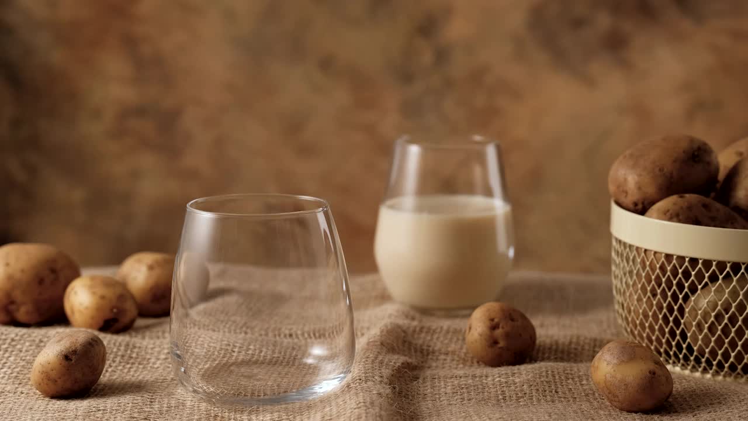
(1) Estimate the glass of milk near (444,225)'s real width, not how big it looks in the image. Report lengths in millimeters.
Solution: Somewhere near 89 mm.
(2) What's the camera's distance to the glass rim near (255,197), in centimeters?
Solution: I'd say 67.9 cm.
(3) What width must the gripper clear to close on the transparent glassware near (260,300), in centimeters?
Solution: That'd be about 8.9 cm.
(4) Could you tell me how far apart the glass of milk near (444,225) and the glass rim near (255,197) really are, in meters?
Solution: approx 0.183 m
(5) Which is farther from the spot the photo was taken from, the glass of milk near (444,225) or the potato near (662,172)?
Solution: the glass of milk
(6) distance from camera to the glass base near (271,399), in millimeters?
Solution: That's 626 mm.
